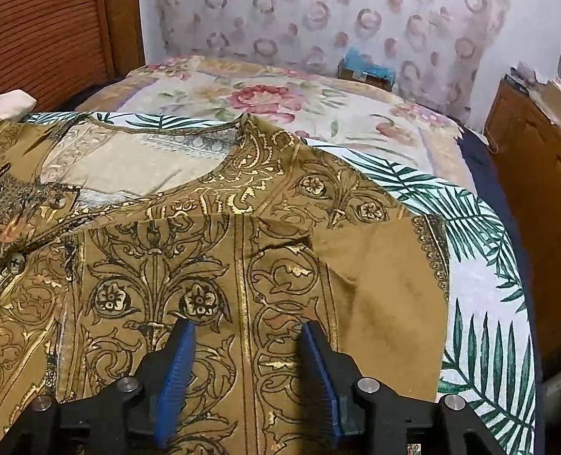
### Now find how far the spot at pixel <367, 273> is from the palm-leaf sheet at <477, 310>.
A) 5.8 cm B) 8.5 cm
B)

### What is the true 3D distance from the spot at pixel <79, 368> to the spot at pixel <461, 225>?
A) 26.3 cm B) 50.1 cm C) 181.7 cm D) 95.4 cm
A)

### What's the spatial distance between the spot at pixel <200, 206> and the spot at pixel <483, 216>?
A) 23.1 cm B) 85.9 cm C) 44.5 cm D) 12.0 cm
A)

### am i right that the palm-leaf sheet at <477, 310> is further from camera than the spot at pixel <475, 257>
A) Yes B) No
B)

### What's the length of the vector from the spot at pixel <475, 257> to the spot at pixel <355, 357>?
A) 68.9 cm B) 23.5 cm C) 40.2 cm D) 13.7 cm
D)

